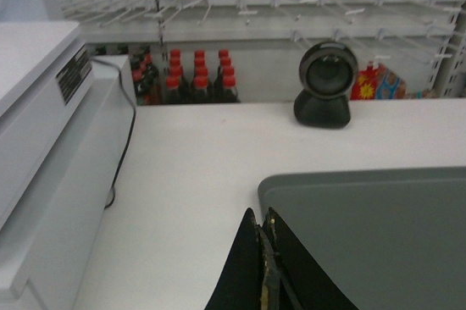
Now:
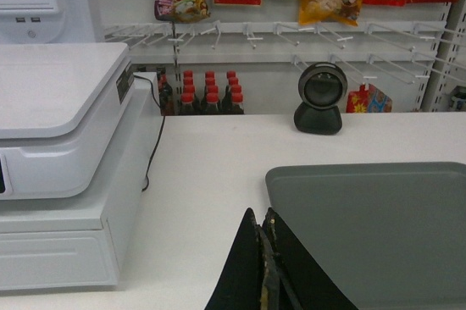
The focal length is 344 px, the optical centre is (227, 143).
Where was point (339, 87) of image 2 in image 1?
[348, 72]
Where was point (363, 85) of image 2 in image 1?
[370, 64]
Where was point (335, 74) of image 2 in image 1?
[344, 56]
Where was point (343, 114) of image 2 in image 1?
[351, 103]
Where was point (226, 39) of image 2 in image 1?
[217, 13]
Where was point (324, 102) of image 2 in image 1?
[330, 89]
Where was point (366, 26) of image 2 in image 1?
out of view
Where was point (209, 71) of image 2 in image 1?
[199, 50]
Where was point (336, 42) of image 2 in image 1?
[343, 16]
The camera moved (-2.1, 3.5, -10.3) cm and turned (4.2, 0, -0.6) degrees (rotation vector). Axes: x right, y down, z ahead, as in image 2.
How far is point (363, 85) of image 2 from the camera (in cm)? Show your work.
Match in image 1: (370, 64)
Lens distortion: small
Without the rotation = (370, 64) rotated by (-4.2, 0, 0.6) degrees = (369, 92)
Disparity in y = 92 − 85 = 7 px, too small to triangulate
Depth by eye ≈ 115.3 cm
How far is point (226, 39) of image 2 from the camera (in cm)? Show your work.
Match in image 1: (217, 13)
Lens distortion: small
Without the rotation = (217, 13) rotated by (-4.2, 0, 0.6) degrees = (218, 41)
Disparity in x = 218 − 226 = -8 px, too small to triangulate
Depth by eye ≈ 109.0 cm
